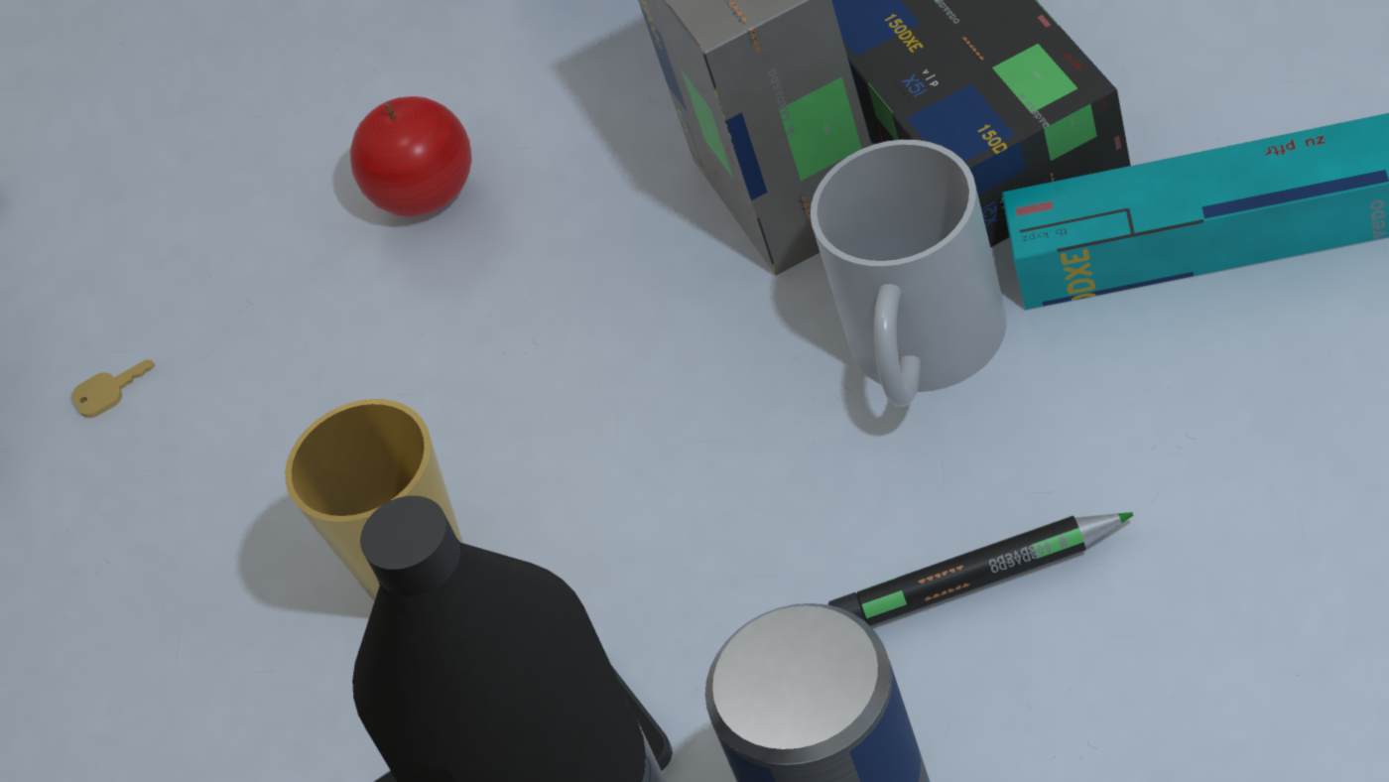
Measure the straight-line distance from the key at pixel (105, 389) to the surface at (48, 431).
0.04 meters
Using depth, how far is the mug at pixel (921, 296) from the marker at pixel (977, 568)?
0.13 meters
Give me the direct distance from the surface at (515, 166) to the surface at (869, 511).
0.31 meters
In this picture, how far from the camera is the mug at pixel (921, 296)?
1.32 meters
Guess how far the key at pixel (105, 389) is from the lens.
1.49 meters
What's the distance between the surface at (748, 608) and the surface at (842, 213)?
0.19 meters
Does the marker at pixel (977, 568) sit beyond the 2 meters mark from the camera? (Y/N)
N
